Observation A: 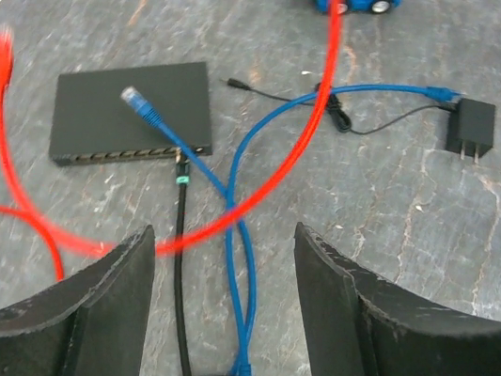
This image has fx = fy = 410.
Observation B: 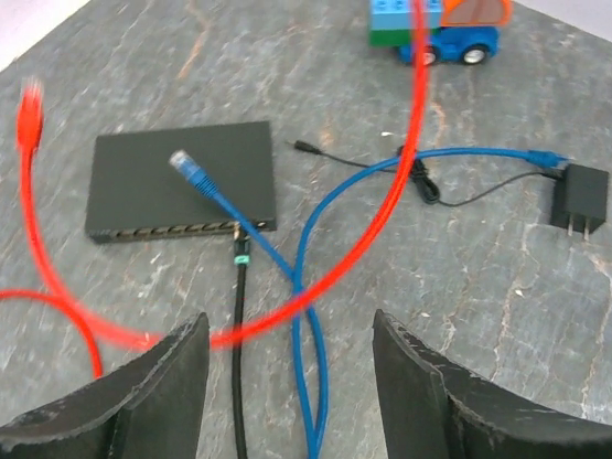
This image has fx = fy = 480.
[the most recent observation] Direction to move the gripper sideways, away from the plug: left.
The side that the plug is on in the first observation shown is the right.
